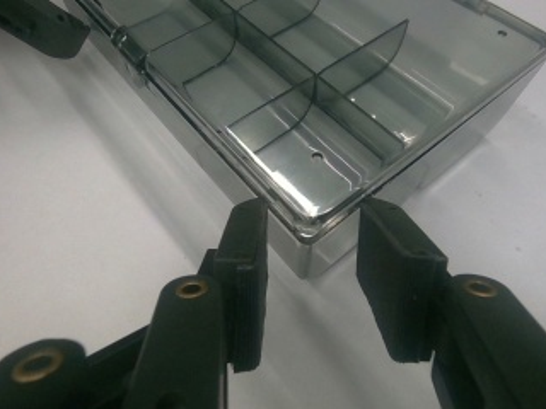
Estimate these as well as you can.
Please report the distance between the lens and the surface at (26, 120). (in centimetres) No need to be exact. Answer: The estimated depth of the surface at (26, 120) from the camera is 18 centimetres.
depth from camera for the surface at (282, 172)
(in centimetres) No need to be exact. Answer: The camera is separated from the surface at (282, 172) by 16 centimetres.
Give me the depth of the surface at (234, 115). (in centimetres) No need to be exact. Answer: Along the camera's viewing axis, the surface at (234, 115) is 18 centimetres out.
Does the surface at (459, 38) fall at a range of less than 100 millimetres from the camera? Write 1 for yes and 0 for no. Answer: 0
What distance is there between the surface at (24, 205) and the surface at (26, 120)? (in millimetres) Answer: Taking depth into account, the surface at (24, 205) and the surface at (26, 120) are 50 millimetres apart.
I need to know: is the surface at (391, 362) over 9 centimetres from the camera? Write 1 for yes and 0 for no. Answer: 1
